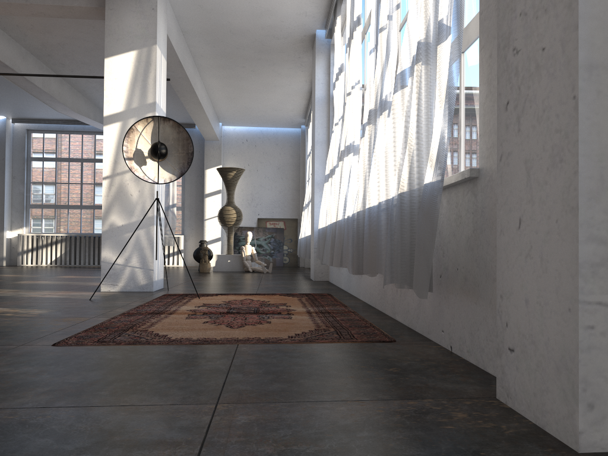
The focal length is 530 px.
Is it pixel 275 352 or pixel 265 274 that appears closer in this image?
pixel 275 352

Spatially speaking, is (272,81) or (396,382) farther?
(272,81)

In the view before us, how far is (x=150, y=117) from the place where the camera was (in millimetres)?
5579

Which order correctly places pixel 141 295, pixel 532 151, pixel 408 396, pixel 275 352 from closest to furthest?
1. pixel 532 151
2. pixel 408 396
3. pixel 275 352
4. pixel 141 295

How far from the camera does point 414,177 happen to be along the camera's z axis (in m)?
2.67

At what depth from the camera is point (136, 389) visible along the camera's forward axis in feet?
6.15

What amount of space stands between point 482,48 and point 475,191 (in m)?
0.61

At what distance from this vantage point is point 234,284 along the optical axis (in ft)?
24.5

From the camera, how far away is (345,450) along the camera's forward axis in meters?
1.31

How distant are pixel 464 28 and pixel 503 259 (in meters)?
1.57

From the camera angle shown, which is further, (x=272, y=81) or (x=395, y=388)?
(x=272, y=81)

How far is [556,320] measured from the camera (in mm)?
1424

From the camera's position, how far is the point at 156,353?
2.51m

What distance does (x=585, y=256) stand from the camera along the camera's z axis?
1324 millimetres

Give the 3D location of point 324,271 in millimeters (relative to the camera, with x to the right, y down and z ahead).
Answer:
(-30, 512, 8382)

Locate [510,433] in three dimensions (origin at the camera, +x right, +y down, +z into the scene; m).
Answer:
(0.51, 0.53, 1.45)

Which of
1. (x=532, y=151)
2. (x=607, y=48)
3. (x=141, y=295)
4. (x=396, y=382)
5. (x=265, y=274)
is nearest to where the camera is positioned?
(x=607, y=48)

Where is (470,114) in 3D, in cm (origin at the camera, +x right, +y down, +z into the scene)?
(74, -64, 271)

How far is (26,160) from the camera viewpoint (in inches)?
568

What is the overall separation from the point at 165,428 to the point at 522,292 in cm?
112

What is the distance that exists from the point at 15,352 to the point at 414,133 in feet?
7.32

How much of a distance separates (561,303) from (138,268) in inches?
215

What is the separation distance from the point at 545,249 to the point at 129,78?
578 cm
